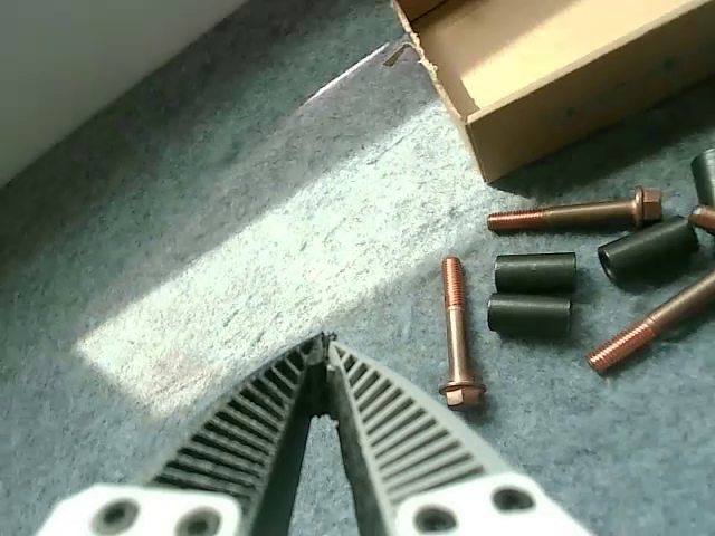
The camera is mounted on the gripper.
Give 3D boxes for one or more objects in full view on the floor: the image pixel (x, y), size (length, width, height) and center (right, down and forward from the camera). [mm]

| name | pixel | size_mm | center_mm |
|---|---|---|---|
| copper bolt | [646, 204] | [74, 13, 18] | [98, -24, 237] |
| copper bolt | [465, 390] | [74, 18, 17] | [46, 29, 238] |

